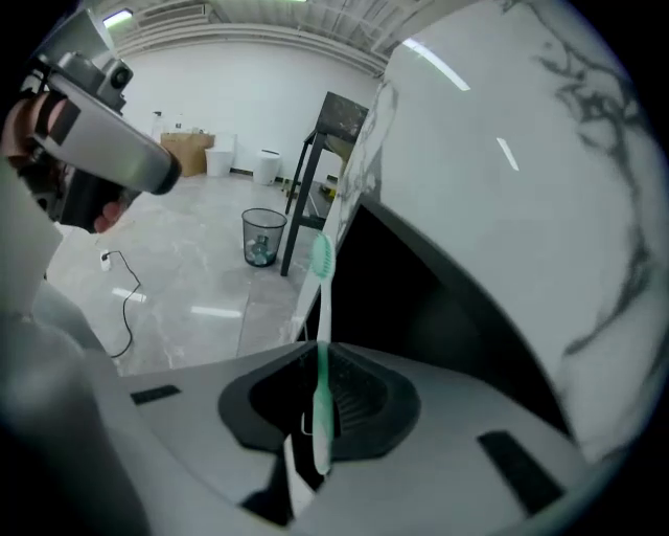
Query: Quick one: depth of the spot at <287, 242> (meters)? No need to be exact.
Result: 0.7 metres
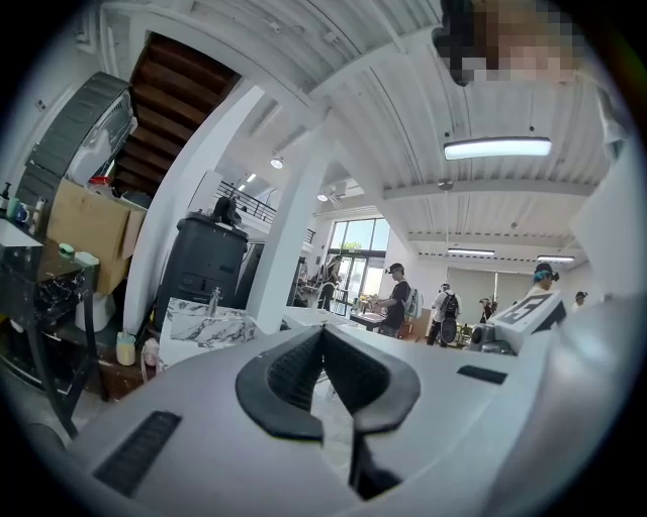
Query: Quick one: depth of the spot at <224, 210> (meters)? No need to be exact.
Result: 1.0 metres
